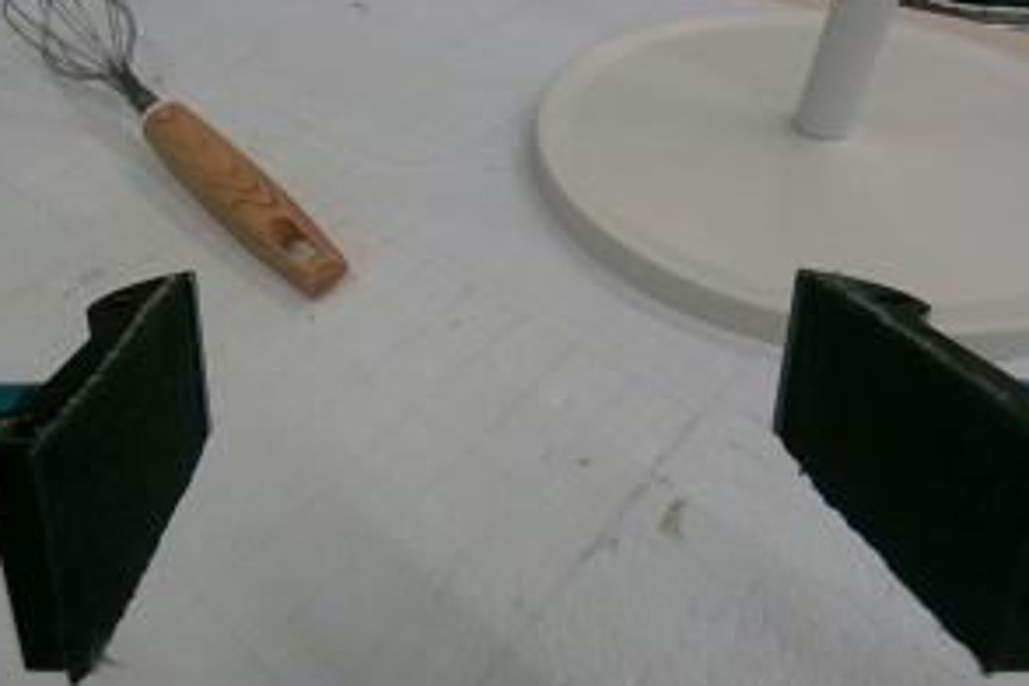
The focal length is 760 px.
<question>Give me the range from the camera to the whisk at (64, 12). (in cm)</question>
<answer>About 45 cm.</answer>
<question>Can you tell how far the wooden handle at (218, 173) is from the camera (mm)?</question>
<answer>Looks like 270 mm.</answer>
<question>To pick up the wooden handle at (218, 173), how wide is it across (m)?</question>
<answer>Around 0.02 m across.</answer>
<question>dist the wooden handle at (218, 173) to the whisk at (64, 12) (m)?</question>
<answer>The distance is about 0.25 m.</answer>
